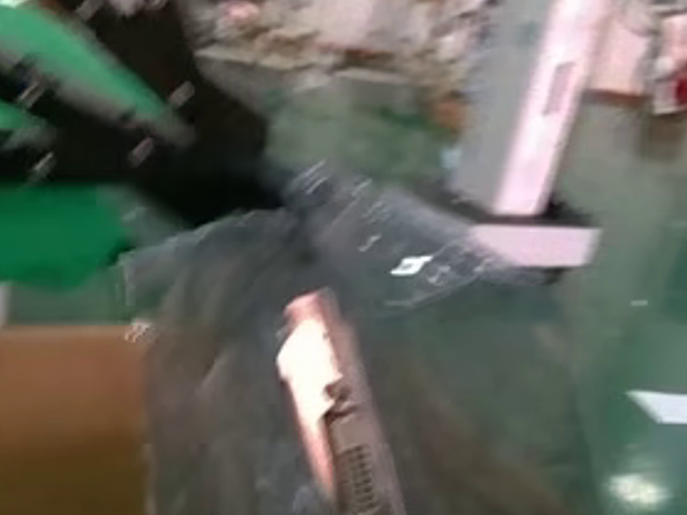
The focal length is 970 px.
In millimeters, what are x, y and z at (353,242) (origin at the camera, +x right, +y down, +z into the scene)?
(2, -3, 196)

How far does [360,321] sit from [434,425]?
24mm

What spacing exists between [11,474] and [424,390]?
378 millimetres

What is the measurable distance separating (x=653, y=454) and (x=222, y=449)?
2538mm

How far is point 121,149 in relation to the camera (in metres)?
0.22

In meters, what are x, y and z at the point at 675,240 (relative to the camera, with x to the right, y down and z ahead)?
(1.553, -0.080, 4.452)

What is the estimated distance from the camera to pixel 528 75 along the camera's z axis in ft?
10.16

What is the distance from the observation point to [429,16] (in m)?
6.05

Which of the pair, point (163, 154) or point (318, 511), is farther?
point (163, 154)

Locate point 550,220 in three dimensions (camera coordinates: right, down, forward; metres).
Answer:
(0.729, -0.130, 3.375)

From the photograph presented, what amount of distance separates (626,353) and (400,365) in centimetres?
306.7

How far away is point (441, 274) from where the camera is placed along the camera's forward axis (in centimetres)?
19.4

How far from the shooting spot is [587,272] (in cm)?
376.9

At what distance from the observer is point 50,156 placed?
0.723 ft

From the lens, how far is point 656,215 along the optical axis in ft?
15.62

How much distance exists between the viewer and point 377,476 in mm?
171

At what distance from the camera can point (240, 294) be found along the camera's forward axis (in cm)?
19.6

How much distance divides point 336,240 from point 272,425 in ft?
0.13
